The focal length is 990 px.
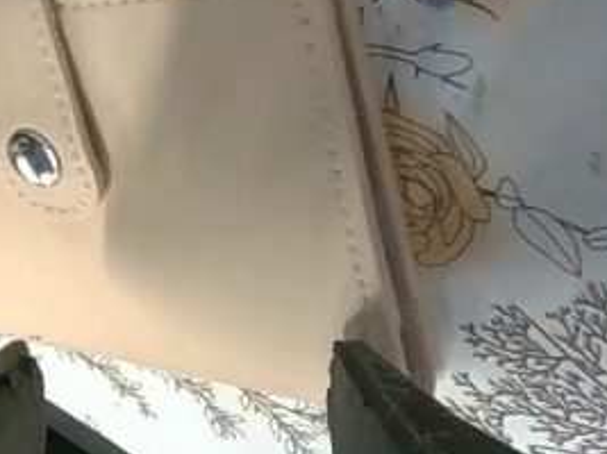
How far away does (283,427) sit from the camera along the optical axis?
0.195 metres

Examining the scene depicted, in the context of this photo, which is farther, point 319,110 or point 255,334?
point 255,334

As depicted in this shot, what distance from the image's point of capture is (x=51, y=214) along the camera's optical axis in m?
0.163

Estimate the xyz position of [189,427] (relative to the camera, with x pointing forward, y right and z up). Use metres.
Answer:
(0.214, -0.025, -0.044)

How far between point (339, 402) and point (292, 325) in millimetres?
18

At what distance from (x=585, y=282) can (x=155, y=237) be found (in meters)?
0.064

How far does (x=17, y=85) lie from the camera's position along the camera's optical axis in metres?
0.148

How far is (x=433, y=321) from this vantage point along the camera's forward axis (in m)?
0.155

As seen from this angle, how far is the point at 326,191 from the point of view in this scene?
136 mm

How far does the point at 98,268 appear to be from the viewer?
0.166m

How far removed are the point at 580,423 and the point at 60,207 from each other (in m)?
0.088

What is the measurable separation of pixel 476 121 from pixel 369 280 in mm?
27

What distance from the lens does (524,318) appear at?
0.480ft

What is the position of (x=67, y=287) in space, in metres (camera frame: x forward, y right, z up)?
(0.175, -0.043, -0.011)

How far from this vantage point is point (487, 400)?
0.526 ft

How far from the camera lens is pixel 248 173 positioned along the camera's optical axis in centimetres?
13.9

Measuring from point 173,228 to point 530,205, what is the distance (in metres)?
0.053

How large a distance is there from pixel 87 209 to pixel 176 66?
34 millimetres

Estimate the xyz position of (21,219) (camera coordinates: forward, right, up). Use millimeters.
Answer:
(170, -50, 1)
